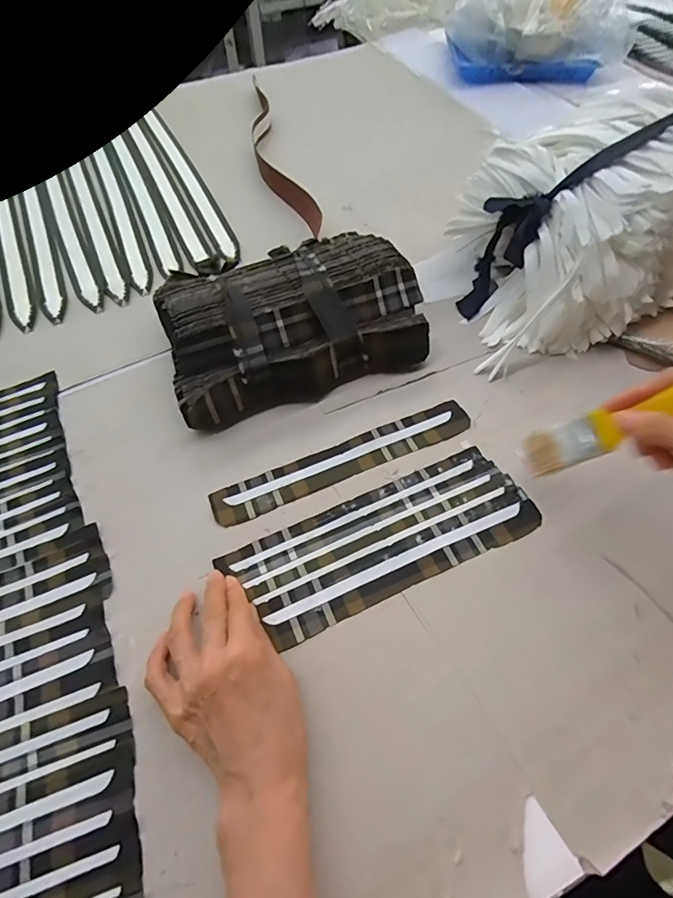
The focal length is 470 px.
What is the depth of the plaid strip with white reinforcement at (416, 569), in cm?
39.0
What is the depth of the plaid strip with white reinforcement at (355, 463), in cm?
45.5
